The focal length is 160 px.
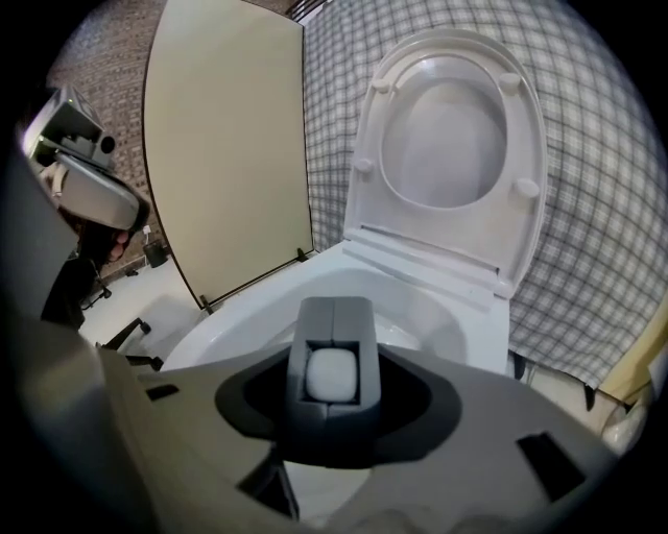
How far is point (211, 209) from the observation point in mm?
631

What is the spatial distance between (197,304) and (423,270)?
1031mm

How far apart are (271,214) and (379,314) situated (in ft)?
2.789

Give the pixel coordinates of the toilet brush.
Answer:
(156,253)

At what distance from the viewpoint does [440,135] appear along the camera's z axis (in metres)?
0.227

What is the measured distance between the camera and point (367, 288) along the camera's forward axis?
316 millimetres

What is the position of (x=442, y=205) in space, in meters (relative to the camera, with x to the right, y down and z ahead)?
(0.217, -0.119, 0.273)

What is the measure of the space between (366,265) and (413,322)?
0.468 ft

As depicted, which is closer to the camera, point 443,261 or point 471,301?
point 471,301

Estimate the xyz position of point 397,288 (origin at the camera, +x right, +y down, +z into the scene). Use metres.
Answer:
(0.115, 0.044, 0.278)

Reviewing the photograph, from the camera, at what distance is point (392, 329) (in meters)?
0.313

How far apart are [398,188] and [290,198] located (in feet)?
2.633

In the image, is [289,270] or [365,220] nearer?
[289,270]

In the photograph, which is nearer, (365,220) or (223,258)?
(365,220)

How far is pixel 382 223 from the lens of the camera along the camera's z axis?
1.092 feet

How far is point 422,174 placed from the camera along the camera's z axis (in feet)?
0.925

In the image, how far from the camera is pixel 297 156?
87.5cm

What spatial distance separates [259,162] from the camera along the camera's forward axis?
0.725 m
